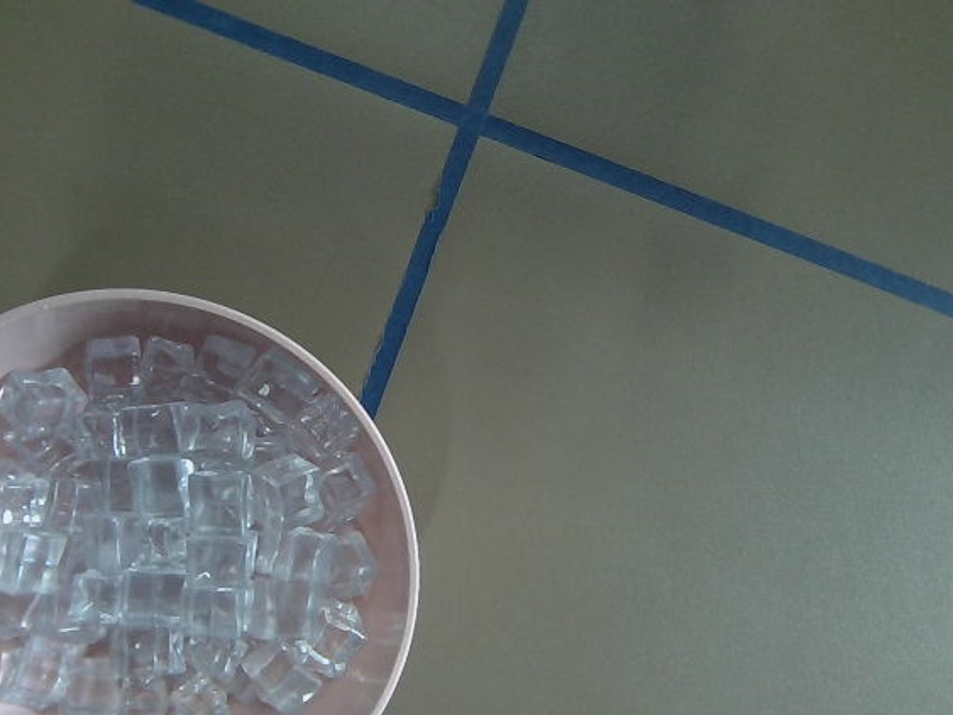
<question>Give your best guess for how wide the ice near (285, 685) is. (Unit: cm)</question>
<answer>2.3 cm</answer>
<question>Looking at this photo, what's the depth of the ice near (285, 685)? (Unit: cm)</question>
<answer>32.7 cm</answer>
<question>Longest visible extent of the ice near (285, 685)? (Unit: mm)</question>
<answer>32 mm</answer>
